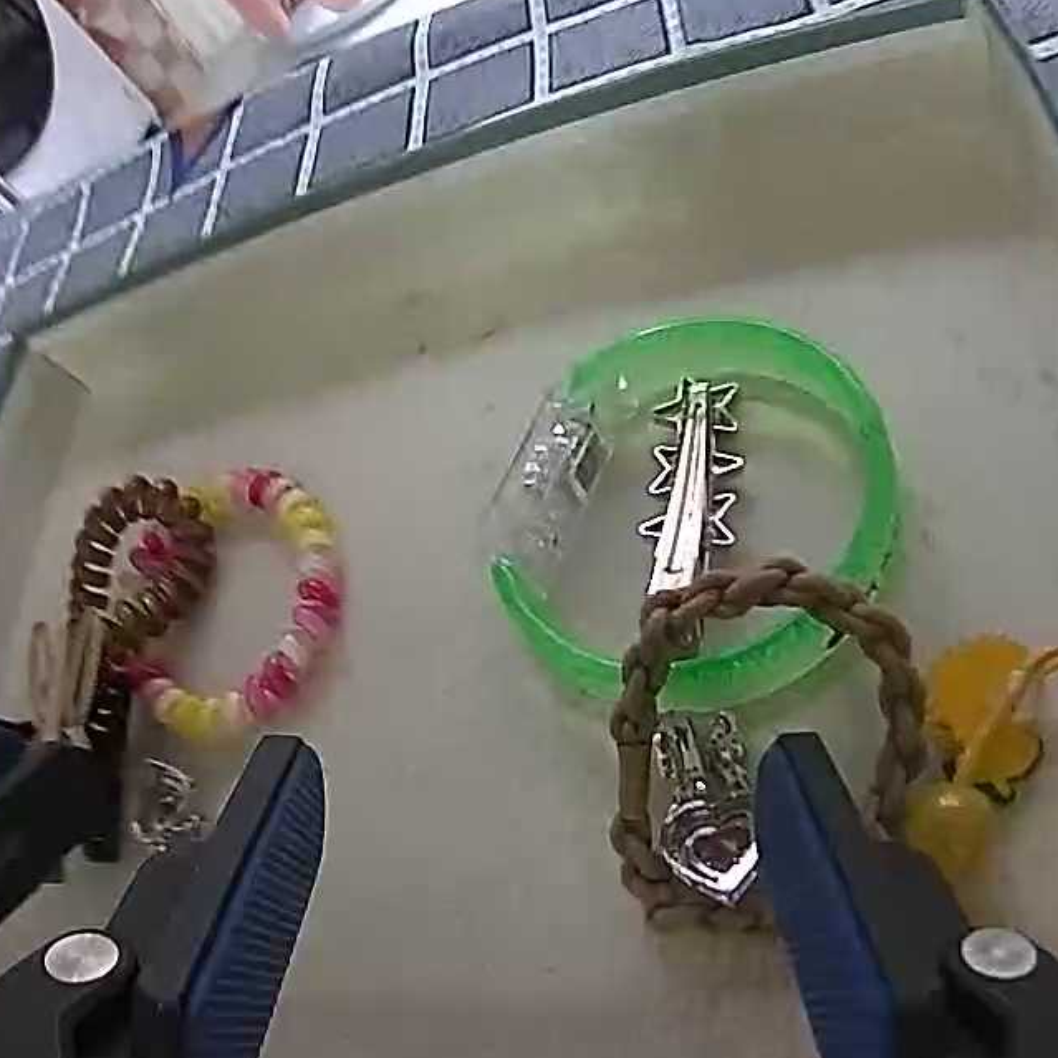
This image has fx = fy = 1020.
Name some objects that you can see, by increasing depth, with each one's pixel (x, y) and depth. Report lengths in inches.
green bracelet: [628, 376]; 7.7 in
colorful beaded bracelet: [282, 671]; 8.1 in
brown braided bracelet: [136, 603]; 9.0 in

